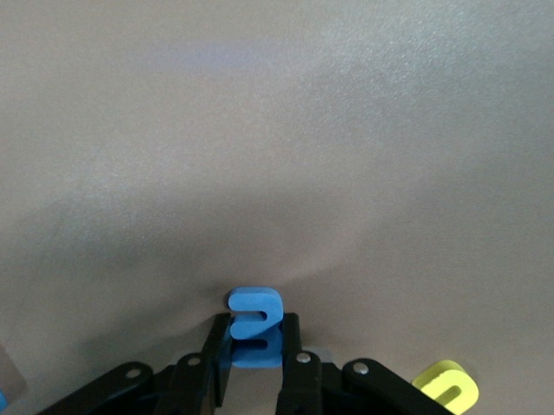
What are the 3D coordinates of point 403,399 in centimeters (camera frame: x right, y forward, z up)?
(3.5, 9.3, -5.4)

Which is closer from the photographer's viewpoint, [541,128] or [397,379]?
[397,379]

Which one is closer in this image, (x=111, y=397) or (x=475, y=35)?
(x=111, y=397)

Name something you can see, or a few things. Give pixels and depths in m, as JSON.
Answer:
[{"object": "small blue foam letter", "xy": [254, 328], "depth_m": 0.149}]

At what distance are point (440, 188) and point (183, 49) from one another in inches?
4.88

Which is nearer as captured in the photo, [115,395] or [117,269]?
[115,395]

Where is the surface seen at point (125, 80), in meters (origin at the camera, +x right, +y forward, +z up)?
(-0.064, 0.139, 0.054)

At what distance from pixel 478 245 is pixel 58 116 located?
0.193 m

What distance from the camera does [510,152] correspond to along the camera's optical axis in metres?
0.144

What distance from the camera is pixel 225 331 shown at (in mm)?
142

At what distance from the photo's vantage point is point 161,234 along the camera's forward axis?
150 mm

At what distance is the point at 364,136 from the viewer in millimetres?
143

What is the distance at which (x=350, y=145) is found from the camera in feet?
0.470

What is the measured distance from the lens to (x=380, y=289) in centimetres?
15.4

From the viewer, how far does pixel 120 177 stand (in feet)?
0.478

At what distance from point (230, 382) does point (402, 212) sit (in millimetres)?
115

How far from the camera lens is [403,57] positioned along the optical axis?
137mm

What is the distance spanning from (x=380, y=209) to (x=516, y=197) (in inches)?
2.38
